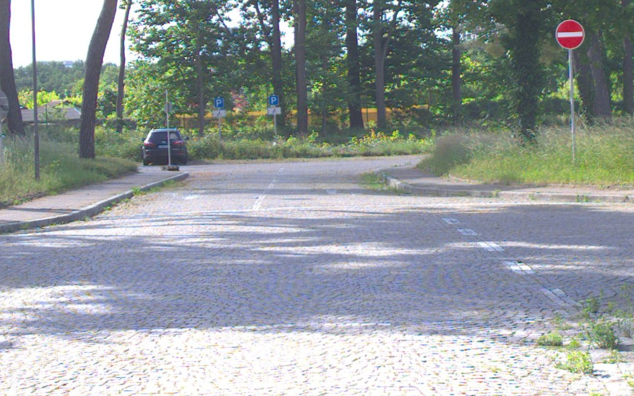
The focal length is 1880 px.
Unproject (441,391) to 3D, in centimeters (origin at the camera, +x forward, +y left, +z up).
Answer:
(1056, -70, -107)

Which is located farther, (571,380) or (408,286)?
(408,286)

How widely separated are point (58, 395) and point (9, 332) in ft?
11.4

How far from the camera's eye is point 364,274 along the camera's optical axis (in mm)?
18024

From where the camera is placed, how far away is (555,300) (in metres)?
15.3

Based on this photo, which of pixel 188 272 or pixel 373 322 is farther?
pixel 188 272

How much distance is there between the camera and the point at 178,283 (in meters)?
17.5

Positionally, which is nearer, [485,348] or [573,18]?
[485,348]

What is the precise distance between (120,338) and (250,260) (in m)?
6.85

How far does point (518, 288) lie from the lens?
16.5 m

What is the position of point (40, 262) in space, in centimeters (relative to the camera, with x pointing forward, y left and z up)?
(2078, 304, -71)

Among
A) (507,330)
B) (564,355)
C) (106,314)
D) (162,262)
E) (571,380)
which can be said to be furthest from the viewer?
(162,262)

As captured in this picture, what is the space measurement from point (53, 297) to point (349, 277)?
284 centimetres

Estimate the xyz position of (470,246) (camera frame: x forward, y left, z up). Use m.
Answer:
(21.45, -1.74, -0.55)

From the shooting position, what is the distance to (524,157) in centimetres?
4135

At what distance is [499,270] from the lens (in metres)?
18.3

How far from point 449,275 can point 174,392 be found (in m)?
7.52

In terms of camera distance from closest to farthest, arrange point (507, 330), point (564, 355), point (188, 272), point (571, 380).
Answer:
1. point (571, 380)
2. point (564, 355)
3. point (507, 330)
4. point (188, 272)

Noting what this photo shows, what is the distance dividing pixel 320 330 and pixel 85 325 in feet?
6.22

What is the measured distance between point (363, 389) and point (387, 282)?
654cm

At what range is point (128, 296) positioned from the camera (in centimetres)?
1651

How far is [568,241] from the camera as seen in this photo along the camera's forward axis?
22.0 metres

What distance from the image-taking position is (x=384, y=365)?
1164 centimetres
